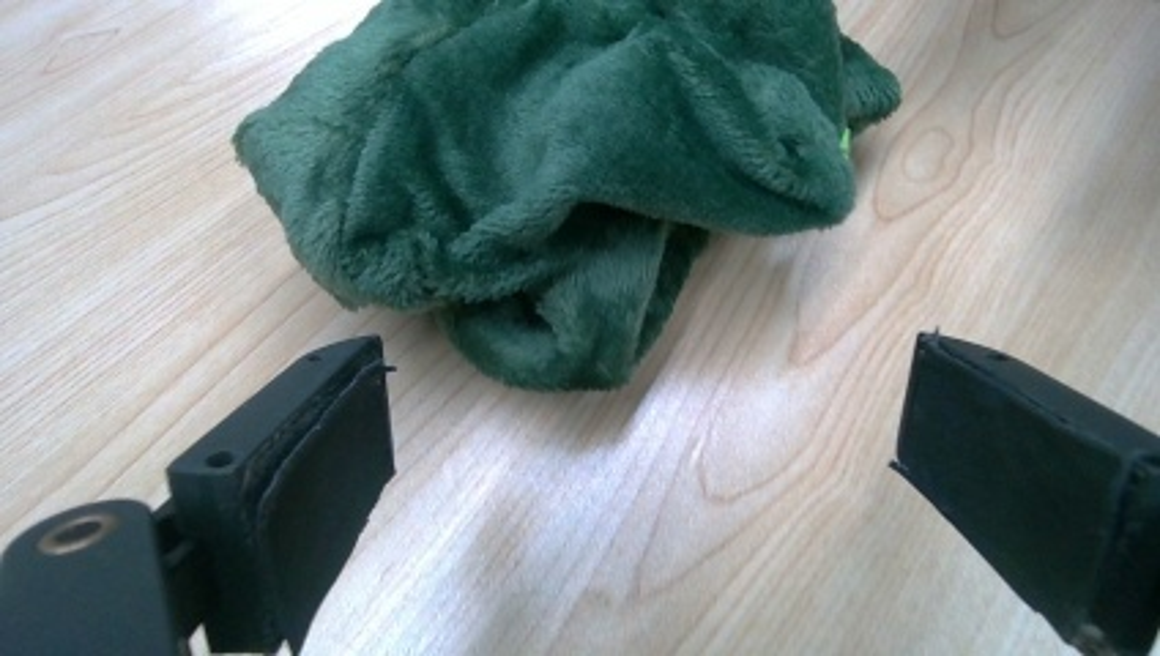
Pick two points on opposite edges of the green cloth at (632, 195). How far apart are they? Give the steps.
True size ≈ 12.9 cm
Edge pixels: (264, 195), (852, 195)
Size in pixels = 852 − 264 = 588 px
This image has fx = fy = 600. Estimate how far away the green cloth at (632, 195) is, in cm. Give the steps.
Distance = focal length × true size / size in pixels = 600 × 12.9 / 588 = 13.2 cm
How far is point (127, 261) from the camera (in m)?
0.182
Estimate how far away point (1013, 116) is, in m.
0.190
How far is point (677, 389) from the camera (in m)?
0.153
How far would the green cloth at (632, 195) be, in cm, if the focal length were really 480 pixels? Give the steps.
Distance = focal length × true size / size in pixels = 480 × 12.9 / 588 = 10.5 cm
